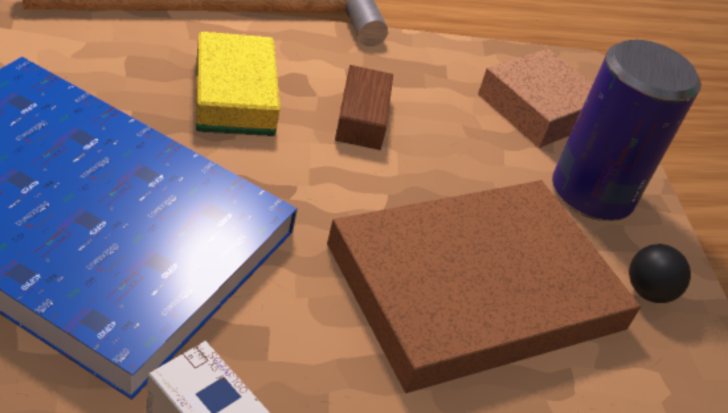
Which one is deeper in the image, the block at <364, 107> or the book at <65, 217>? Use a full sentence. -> Measured from the camera, the farther of the book at <65, 217> and the block at <364, 107> is the block.
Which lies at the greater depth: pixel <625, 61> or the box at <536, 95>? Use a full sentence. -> Of the two, pixel <625, 61> and the box at <536, 95>, the farther is the box at <536, 95>.
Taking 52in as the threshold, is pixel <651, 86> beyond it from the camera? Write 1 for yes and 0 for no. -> 0
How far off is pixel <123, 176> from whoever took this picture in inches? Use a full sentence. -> From the lens, pixel <123, 176> is about 22.5in away.
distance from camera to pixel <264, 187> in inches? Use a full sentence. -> The depth of pixel <264, 187> is 24.5in.
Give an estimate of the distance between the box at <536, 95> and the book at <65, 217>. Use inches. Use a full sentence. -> The real-world distance between the box at <536, 95> and the book at <65, 217> is approximately 14.7in.
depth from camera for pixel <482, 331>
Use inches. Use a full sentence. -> Measured from the camera, pixel <482, 331> is 21.0in away.
